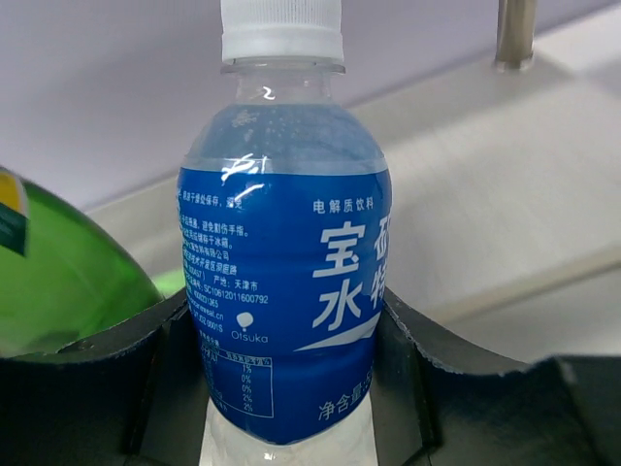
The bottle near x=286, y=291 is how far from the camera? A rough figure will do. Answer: It's about 3 in away.
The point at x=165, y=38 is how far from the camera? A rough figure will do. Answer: It's about 14 in away.
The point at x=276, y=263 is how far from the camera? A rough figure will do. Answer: It's about 3 in away.
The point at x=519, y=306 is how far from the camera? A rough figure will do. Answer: It's about 9 in away.
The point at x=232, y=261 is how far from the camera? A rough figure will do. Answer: It's about 3 in away.
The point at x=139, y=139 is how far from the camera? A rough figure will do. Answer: It's about 17 in away.
